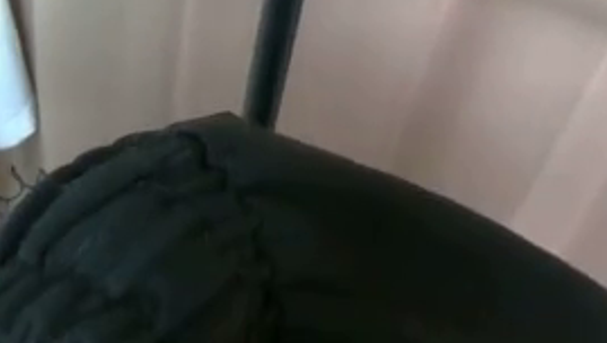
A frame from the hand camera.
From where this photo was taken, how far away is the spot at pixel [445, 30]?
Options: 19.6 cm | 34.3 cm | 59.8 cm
59.8 cm
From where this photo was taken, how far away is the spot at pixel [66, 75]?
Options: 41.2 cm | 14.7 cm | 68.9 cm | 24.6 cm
68.9 cm
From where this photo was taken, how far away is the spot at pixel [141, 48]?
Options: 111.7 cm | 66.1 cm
66.1 cm
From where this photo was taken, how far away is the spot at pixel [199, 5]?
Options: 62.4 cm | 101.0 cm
62.4 cm
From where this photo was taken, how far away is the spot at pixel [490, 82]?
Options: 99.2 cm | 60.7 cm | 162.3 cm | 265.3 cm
60.7 cm
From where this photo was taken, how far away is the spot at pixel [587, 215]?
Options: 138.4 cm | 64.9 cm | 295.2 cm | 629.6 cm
64.9 cm
